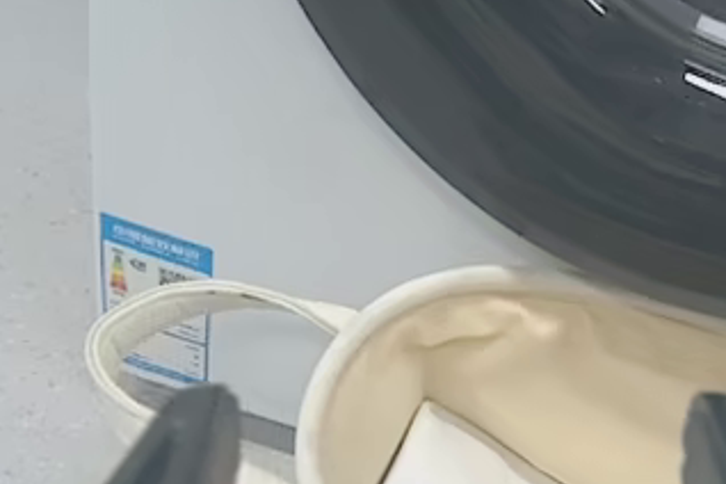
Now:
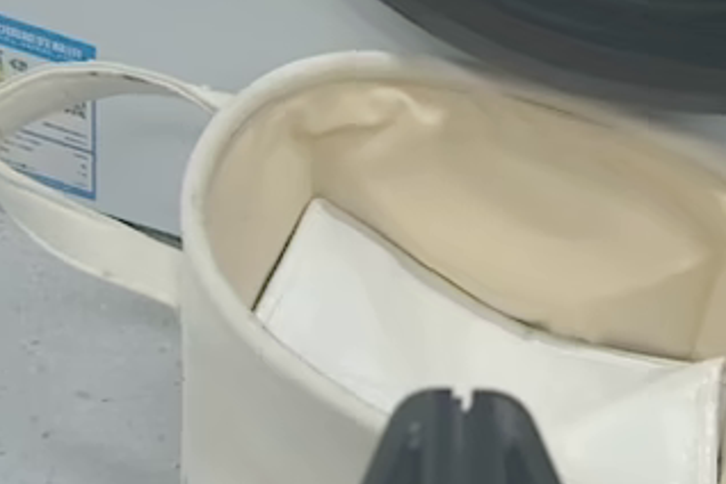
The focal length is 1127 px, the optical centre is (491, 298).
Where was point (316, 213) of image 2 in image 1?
[425, 417]
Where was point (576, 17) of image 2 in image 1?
[695, 235]
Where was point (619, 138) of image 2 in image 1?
out of view
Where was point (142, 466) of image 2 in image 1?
out of view
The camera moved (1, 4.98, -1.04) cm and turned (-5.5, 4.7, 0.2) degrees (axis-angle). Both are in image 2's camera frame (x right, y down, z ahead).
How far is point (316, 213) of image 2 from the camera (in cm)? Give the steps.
In image 1: (425, 417)
Lens distortion: small
With the camera's turn undone = (425, 417) rotated by (5.5, -4.7, -0.2) degrees = (332, 309)
Disparity in y = 309 - 213 = 96 px
Pixels from centre = 309 - 298 = 11 px
Depth = (focal length * move down - pixels from centre * move ahead) / disparity = (1127 * 4.98 - 11 * (-1.04)) / 96 = (5612.46 - (-11.44)) / 96 = 5623.9 / 96 = 58.6 cm
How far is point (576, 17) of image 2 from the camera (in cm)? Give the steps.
In image 1: (695, 235)
Lens distortion: small
With the camera's turn undone = (695, 235) rotated by (5.5, -4.7, -0.2) degrees = (602, 126)
Disparity in y = 126 - 17 = 109 px
Pixels from centre = 126 - 298 = -172 px
Depth = (focal length * move down - pixels from centre * move ahead) / disparity = (1127 * 4.98 - (-172) * (-1.04)) / 109 = (5612.46 - 178.88) / 109 = 5433.58 / 109 = 49.8 cm
